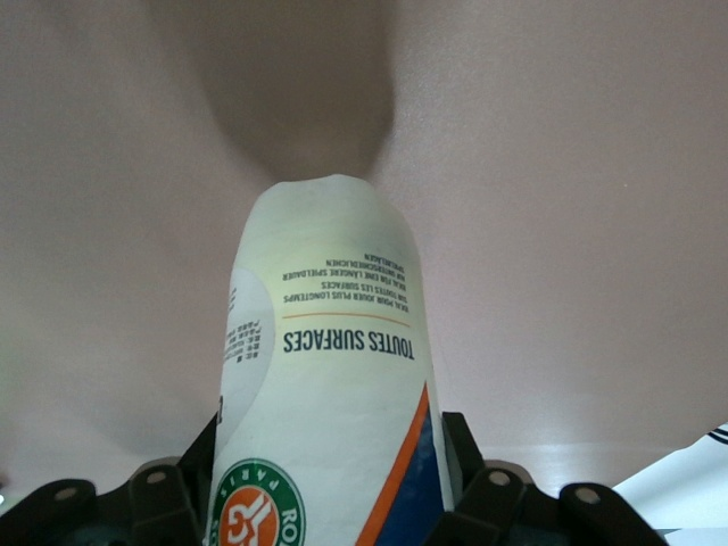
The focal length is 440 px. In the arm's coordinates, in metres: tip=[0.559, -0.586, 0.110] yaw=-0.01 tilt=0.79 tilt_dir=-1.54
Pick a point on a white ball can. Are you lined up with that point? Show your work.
White ball can: pixel (330, 449)
Going straight down, the gripper lands at: (338, 222)
Error right in the picture ~ 0.001 m
Error up in the picture ~ 0.057 m (measured in the arm's xy plane; from this camera angle, the point appears below the landing spot)
Picture right, in the arm's axes = (cos(yaw), sin(yaw)) = (cos(-0.01), sin(-0.01)) = (1.000, -0.010)
Picture up, in the arm's axes = (-sin(yaw), cos(yaw)) = (0.010, 1.000)
Move = error right * picture right + error up * picture up = 0.001 * (1.000, -0.010) + 0.057 * (0.010, 1.000) = (0.002, 0.057) m
New position = tip + move = (0.559, -0.586) + (0.002, 0.057) = (0.561, -0.529) m
Distance to move = sqrt(0.002**2 + 0.057**2) = 0.057 m
Lined up (within 0.02 m)? 0.057 >= 0.02, so no
